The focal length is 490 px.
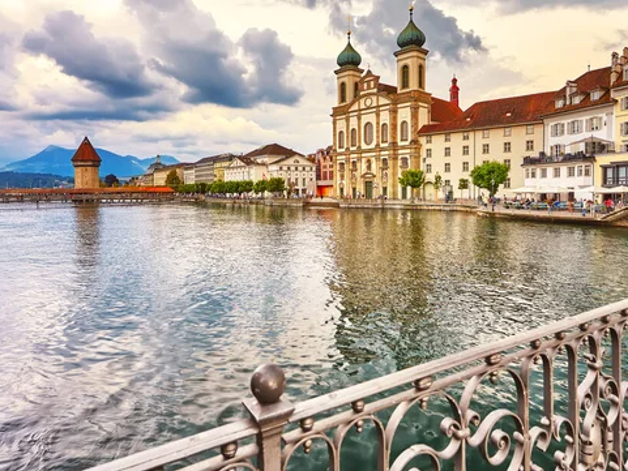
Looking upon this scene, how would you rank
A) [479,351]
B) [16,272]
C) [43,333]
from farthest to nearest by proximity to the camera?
[16,272]
[43,333]
[479,351]

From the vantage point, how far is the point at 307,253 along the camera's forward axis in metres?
24.7

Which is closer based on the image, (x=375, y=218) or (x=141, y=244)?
(x=141, y=244)

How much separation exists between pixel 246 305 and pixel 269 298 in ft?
3.87

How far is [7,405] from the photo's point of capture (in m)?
7.83

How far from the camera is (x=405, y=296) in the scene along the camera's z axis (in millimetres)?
14772

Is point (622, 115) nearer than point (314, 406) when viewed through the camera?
No

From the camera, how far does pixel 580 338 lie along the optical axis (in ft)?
9.24

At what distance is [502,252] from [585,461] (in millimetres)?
22344

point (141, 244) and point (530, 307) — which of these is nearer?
point (530, 307)

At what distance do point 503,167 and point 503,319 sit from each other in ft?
165

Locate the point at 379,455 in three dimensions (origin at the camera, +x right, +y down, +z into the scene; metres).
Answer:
(0.28, 0.97, 2.18)

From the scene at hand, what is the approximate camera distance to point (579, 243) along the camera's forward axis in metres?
27.2

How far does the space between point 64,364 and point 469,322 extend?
9044 mm

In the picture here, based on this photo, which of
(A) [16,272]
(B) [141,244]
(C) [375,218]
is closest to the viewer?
(A) [16,272]

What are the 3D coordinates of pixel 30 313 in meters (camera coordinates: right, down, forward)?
(-7.86, 2.17, 13.24)

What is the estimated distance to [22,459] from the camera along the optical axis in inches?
248

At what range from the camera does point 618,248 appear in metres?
24.7

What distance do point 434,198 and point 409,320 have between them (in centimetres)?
6971

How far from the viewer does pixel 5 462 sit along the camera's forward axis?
6239 mm

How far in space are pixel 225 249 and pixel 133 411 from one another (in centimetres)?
1942

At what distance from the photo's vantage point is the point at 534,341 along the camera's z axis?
2561mm

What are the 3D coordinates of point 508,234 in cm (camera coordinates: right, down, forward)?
(1260, -9, 3260)
